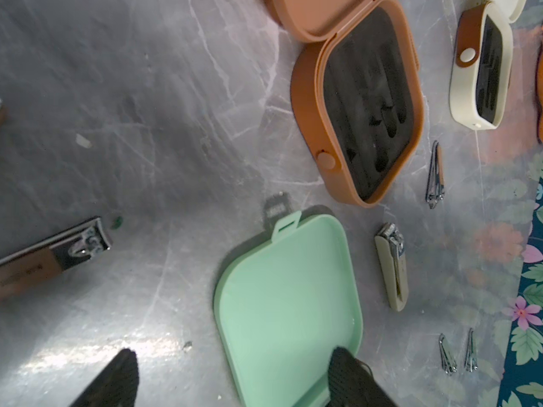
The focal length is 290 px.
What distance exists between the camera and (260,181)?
161 millimetres

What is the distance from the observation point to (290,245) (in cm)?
18.2

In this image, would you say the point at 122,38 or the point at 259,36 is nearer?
the point at 122,38

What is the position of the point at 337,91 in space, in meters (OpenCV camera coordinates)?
(0.038, -0.063, 0.176)

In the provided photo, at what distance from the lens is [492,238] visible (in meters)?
0.484

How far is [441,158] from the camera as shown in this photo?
31.0cm

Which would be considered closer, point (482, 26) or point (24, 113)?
point (24, 113)

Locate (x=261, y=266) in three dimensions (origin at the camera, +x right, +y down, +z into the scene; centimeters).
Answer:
(-0.7, 3.4, 16.8)

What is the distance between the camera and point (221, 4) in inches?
5.24

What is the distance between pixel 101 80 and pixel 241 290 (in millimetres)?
117

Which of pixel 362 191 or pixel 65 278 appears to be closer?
pixel 65 278

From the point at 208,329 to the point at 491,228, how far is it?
18.94 inches

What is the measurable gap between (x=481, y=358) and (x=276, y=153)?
1.853 ft

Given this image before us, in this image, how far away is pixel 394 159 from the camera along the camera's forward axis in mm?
229

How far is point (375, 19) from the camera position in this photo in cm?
19.2

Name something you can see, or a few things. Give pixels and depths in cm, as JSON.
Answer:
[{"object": "brown clipper", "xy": [16, 272], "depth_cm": 8.6}]

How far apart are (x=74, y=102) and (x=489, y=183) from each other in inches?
19.95

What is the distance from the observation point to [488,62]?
0.324 meters
